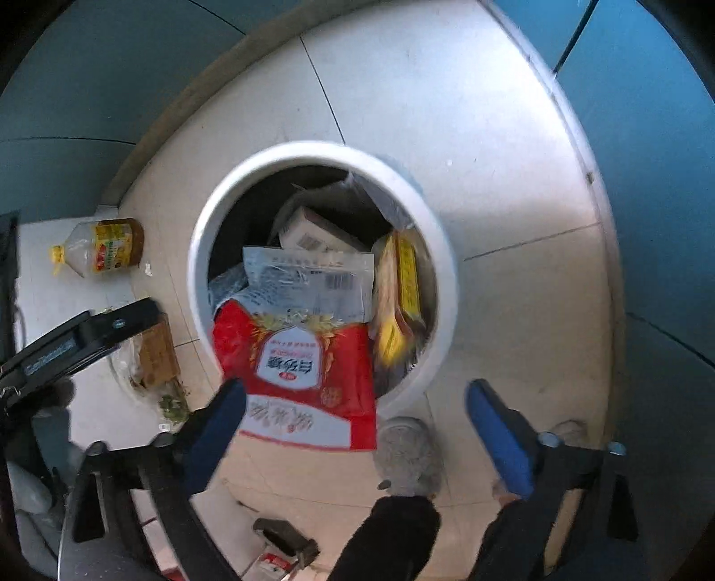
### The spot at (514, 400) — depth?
About 37.2 centimetres from the camera.

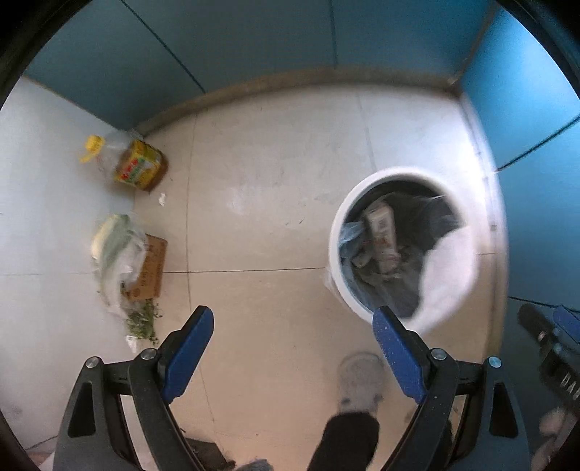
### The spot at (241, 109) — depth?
About 60.8 centimetres from the camera.

